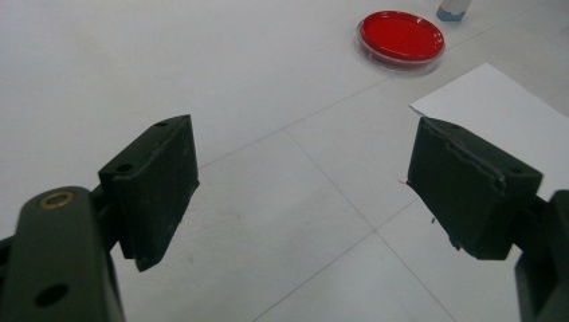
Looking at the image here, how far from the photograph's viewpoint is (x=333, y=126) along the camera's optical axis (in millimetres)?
213

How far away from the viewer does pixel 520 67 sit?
0.270 metres

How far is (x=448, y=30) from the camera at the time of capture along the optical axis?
0.989ft

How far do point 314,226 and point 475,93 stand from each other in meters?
0.188

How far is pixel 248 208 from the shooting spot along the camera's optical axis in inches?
6.75

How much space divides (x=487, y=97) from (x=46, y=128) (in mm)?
336

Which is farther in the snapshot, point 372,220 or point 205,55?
point 205,55

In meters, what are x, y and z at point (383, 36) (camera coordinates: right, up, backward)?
(0.090, 0.113, -0.264)

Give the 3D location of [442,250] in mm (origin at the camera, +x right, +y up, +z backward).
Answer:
(89, -50, -164)

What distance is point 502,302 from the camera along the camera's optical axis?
0.490 feet

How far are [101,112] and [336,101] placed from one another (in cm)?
17.4

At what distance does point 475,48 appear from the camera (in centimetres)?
28.4

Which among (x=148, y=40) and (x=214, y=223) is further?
(x=148, y=40)

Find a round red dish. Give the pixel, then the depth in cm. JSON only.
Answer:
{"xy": [401, 36], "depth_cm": 26.6}

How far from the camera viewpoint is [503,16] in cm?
32.4

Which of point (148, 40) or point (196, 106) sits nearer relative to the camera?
point (196, 106)

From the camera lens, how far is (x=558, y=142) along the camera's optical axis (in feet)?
0.708

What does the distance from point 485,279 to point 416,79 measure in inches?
6.49
